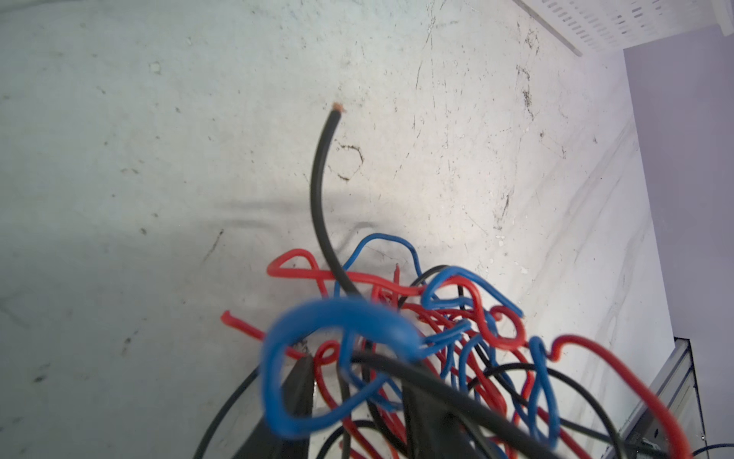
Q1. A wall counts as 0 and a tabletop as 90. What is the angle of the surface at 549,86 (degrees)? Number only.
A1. 90

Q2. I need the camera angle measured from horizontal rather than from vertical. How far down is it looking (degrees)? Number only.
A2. 58

